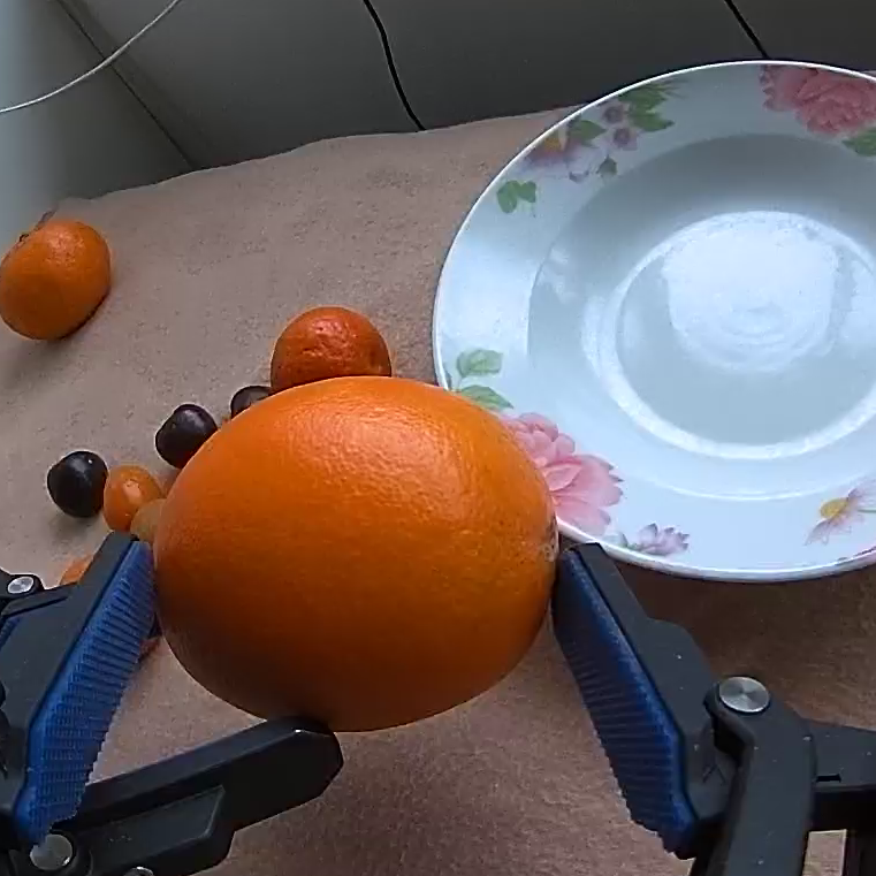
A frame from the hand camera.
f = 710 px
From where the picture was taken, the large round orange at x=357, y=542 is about 98 mm away.
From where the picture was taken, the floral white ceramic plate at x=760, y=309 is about 180 mm away.
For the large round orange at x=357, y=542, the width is 64 mm.
